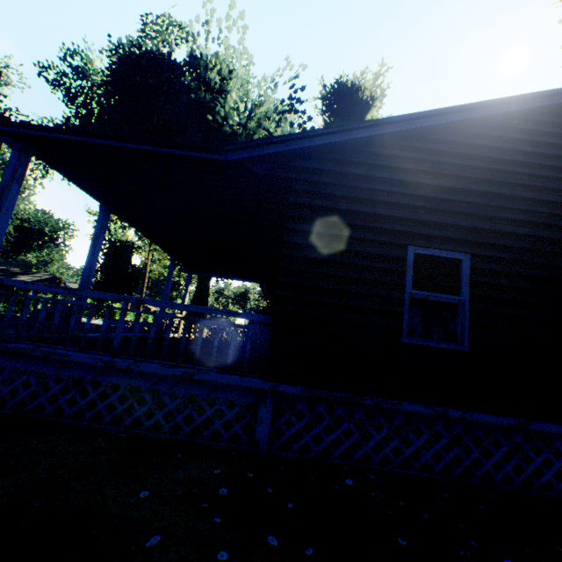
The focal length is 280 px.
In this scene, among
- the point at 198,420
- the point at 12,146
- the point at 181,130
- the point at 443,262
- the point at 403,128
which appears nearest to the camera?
the point at 198,420

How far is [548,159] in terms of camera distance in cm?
507

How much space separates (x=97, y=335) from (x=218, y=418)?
4.63m

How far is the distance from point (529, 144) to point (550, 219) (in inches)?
57.7

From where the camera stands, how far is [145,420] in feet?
14.0

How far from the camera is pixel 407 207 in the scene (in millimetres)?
4867

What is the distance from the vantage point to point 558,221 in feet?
15.9

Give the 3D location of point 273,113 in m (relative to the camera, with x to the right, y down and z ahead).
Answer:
(-0.50, -11.26, 18.91)

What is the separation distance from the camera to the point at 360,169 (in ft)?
16.4

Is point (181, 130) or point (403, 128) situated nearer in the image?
point (403, 128)

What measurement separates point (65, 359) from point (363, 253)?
4.93m

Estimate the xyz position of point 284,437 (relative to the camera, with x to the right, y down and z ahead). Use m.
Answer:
(0.06, 2.36, 4.24)

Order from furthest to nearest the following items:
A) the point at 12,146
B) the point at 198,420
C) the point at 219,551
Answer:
the point at 12,146
the point at 198,420
the point at 219,551

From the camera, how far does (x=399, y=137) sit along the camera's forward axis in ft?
16.3

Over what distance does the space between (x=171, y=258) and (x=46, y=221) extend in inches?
1978

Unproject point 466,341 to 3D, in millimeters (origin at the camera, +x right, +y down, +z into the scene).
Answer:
(2935, 951, 4441)

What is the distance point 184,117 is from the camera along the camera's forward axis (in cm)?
2161

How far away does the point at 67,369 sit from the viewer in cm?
441

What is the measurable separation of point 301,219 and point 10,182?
5.10 metres

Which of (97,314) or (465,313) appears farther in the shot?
(97,314)

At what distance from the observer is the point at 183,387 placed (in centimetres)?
437

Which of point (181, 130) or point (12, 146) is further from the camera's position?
point (181, 130)

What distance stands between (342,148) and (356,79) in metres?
21.2
